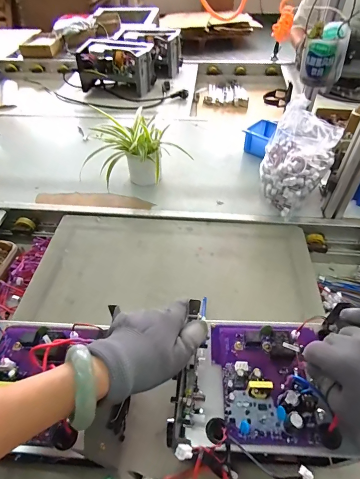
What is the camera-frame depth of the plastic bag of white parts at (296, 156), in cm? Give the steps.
Edges: (329, 123), (280, 215)
Actual size parallel to the image plane ≈ 25.2 cm
Apparent size = √((329 − 280)² + (215 − 123)²) = 104 px
Focal length ≈ 300 px
Depth = focal length × actual size / apparent size = 300 × 25.2 / 104 = 72.7 cm
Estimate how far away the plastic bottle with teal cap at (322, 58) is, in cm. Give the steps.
Edges: (333, 21), (316, 87)
Actual size parallel to the image plane ≈ 10.7 cm
Apparent size = √((333 − 316)² + (87 − 21)²) = 68 px
Depth = focal length × actual size / apparent size = 300 × 10.7 / 68 = 47.2 cm
